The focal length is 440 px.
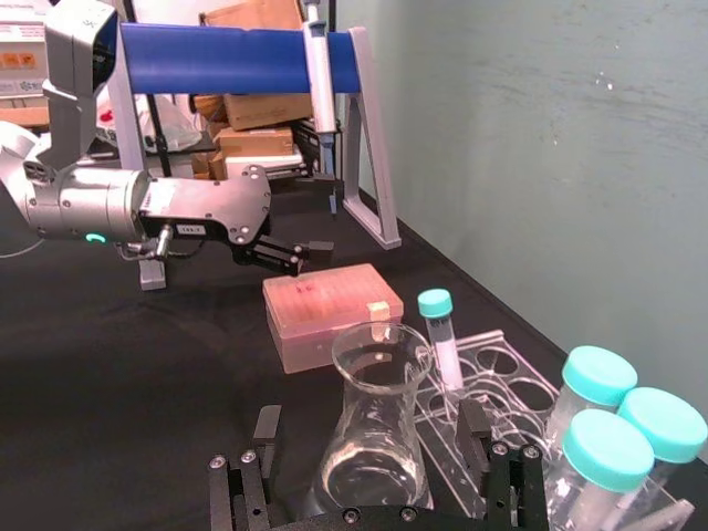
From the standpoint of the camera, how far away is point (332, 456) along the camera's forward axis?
0.227m

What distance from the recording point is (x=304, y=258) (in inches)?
12.77

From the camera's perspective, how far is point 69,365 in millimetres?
386

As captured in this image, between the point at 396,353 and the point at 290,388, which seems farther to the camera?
the point at 290,388

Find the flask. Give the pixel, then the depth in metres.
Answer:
[371, 444], 0.207 metres

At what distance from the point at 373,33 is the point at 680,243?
3.654ft

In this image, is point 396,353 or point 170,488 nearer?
point 396,353

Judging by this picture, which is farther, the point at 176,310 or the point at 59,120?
the point at 176,310

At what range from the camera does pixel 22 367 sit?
0.382 m

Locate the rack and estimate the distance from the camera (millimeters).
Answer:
[498,382], 340 millimeters

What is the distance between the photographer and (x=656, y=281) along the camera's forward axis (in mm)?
692

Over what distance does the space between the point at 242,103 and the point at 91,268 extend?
128.5 cm

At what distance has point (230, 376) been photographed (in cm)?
38.2

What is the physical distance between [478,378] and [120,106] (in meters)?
0.425

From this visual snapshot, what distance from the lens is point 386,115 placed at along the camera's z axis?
4.661ft

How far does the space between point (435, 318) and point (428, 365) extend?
98mm

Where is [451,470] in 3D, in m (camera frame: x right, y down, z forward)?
(0.071, 0.145, 0.308)

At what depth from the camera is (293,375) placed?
1.267 ft

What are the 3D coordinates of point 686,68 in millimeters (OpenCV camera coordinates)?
(462, -276, 598)
